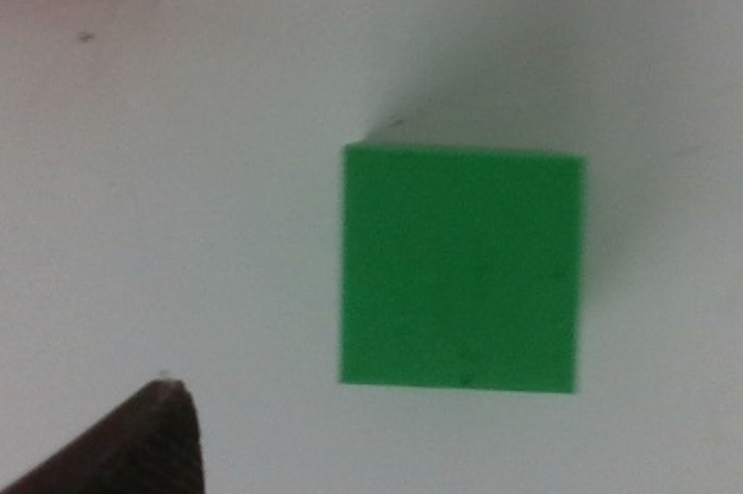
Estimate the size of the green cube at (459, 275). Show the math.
Physical size ≈ 4.7 cm
Opposite edges: (455, 387), (465, 149)
Size in pixels = √((465 - 455)² + (387 - 149)²) = 238 px
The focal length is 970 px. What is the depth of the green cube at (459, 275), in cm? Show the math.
Depth = focal length × physical size / size in pixels = 970 × 4.7 / 238 = 19.2 cm
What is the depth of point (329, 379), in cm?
25.0
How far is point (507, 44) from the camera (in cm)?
24.7
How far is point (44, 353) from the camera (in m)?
0.25
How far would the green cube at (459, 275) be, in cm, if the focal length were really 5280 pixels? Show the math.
Depth = focal length × physical size / size in pixels = 5280 × 4.7 / 238 = 104.3 cm
